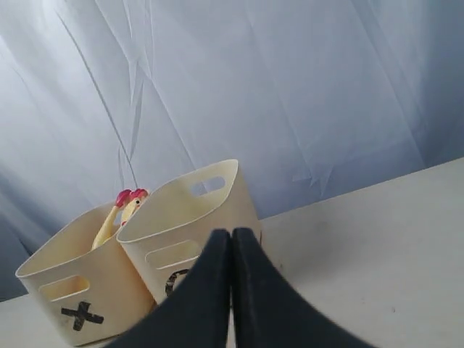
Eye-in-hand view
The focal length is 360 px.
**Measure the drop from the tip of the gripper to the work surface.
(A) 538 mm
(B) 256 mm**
(B) 256 mm

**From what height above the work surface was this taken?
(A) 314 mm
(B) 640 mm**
(A) 314 mm

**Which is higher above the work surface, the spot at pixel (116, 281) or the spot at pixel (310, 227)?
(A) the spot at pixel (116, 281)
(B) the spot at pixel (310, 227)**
(A) the spot at pixel (116, 281)

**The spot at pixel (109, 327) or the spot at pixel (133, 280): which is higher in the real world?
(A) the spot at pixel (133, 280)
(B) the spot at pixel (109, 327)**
(A) the spot at pixel (133, 280)

